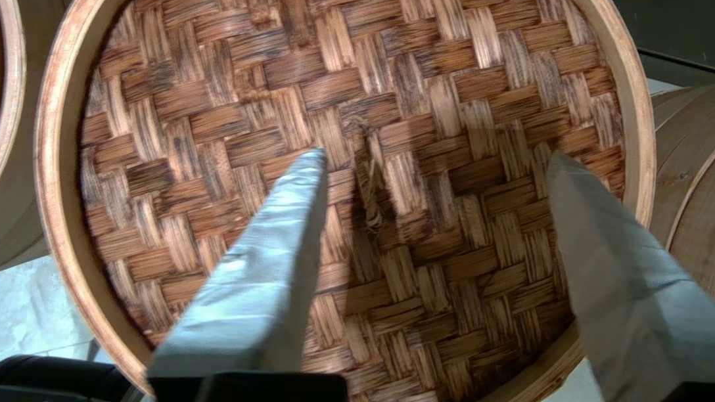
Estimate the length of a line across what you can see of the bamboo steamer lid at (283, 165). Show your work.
Real size ≈ 25.9 cm
Endpoints: (37, 165), (652, 165)
Apparent size = 652 − 37 = 615 px
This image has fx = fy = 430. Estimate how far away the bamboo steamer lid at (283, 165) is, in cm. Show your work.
Distance = focal length × real size / apparent size = 430 × 25.9 / 615 = 18.1 cm
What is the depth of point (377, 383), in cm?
19.0
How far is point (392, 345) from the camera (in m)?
0.188
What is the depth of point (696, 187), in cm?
20.7
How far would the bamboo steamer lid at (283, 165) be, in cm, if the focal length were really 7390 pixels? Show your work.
Distance = focal length × real size / apparent size = 7390 × 25.9 / 615 = 311.2 cm
